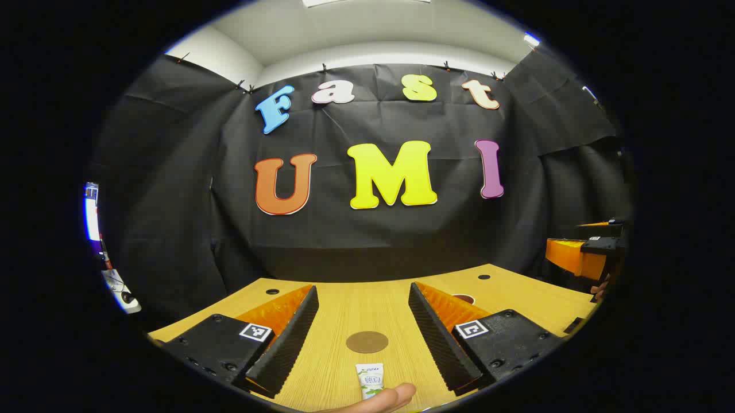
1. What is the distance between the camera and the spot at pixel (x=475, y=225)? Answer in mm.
680
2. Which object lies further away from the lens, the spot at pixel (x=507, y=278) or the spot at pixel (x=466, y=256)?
spot at pixel (x=466, y=256)
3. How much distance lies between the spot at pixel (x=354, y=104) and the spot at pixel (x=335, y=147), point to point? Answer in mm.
267
